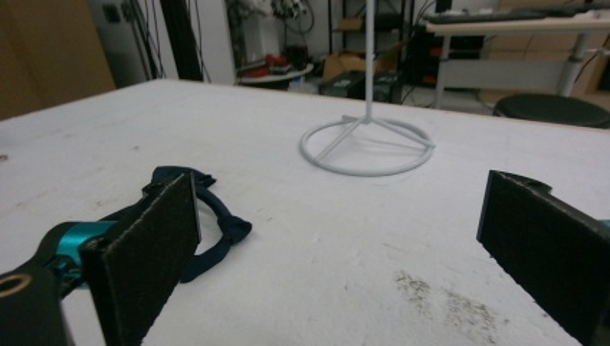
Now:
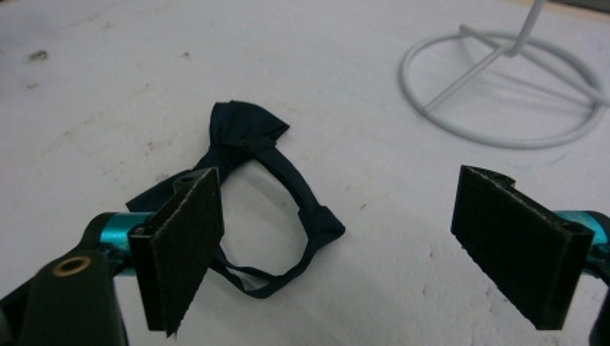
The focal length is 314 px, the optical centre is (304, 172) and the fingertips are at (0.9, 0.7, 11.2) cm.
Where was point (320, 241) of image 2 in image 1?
[233, 234]
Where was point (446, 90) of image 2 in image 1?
[328, 146]
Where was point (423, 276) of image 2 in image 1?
[313, 252]
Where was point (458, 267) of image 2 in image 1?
[337, 243]
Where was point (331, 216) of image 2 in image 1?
[241, 219]
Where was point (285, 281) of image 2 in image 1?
[207, 266]
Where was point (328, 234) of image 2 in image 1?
[239, 229]
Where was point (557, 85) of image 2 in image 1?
[404, 141]
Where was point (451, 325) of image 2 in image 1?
[331, 275]
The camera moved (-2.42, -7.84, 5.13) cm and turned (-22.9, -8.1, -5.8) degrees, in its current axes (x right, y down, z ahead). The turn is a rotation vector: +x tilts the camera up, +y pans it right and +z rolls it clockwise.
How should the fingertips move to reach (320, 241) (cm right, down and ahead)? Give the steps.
Same point in image 1: (233, 234)
Lens distortion: small
Without the rotation = (233, 234) rotated by (22.9, 8.1, 5.8) degrees = (279, 102)
Shift in y = 102 − 241 = -139 px
Pixels from centre = 102 − 172 = -70 px
Depth = (focal length × move down − pixels from centre × move ahead) ÷ shift = (314 × (-7.84) − (-70) × 5.13) ÷ (-139) = (-2461.76 − (-359.1)) ÷ (-139) = -2102.66 ÷ (-139) = 15.1 cm
Right of the camera = (x − centre x) × depth ÷ focal length = (320 − 304) × 15.1 ÷ 314 = 0.8 cm
Down from the camera = (y − centre y) × depth ÷ focal length = (241 − 172) × 15.1 ÷ 314 = 3.3 cm
Offset = (right, down, depth) − fingertips = (0.8, 3.3, 15.1) − (0.9, 0.7, 11.2) = (-0.1, 2.6, 3.9) cm
Between the fingers? no
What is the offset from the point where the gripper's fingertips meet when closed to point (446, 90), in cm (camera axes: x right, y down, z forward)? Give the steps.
Same point in image 1: (328, 146)
Lens distortion: small
Without the rotation = (328, 146) rotated by (22.9, 8.1, 5.8) degrees = (390, 11)
Shift in y = 11 − 90 = -79 px
Pixels from centre = 11 − 172 = -161 px
Depth = (focal length × move down − pixels from centre × move ahead) ÷ shift = (314 × (-7.84) − (-161) × 5.13) ÷ (-79) = (-2461.76 − (-825.93)) ÷ (-79) = -1635.83 ÷ (-79) = 20.7 cm
Right of the camera = (x − centre x) × depth ÷ focal length = (446 − 304) × 20.7 ÷ 314 = 9.4 cm
Down from the camera = (y − centre y) × depth ÷ focal length = (90 − 172) × 20.7 ÷ 314 = -5.4 cm
Offset = (right, down, depth) − fingertips = (9.4, -5.4, 20.7) − (0.9, 0.7, 11.2) = (8.5, -6.1, 9.5) cm
Between the fingers? no
